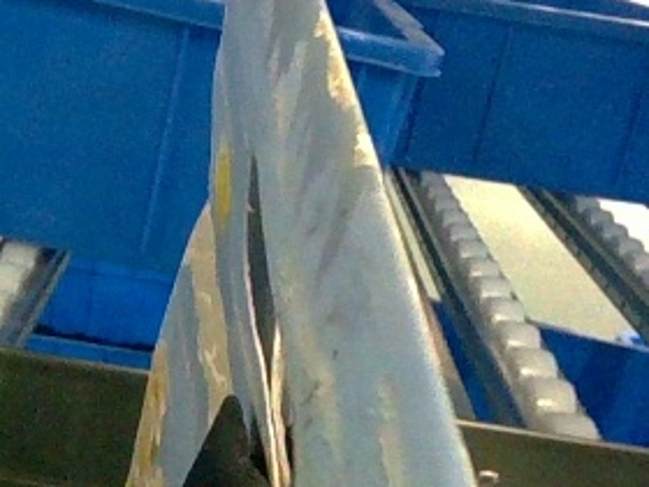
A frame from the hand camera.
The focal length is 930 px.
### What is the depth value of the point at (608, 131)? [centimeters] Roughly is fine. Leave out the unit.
89

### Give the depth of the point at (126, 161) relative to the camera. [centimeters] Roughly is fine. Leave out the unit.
53

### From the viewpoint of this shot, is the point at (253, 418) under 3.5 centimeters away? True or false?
False.

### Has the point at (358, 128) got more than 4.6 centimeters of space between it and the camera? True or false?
True.

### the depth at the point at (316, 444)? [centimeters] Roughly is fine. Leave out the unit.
8

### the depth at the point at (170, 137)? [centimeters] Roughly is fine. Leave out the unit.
52

